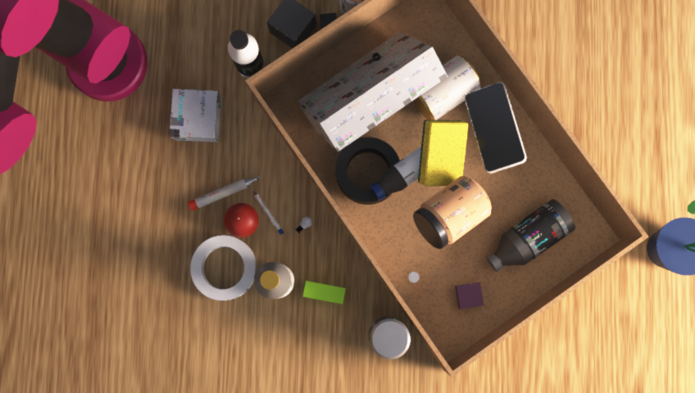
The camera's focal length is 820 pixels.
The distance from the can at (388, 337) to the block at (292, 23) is 58 centimetres.
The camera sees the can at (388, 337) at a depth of 134 centimetres.
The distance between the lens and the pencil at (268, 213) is 148 centimetres.
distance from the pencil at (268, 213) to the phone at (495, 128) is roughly 43 centimetres
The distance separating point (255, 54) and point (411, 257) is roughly 45 centimetres.
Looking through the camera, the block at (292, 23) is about 147 centimetres away.
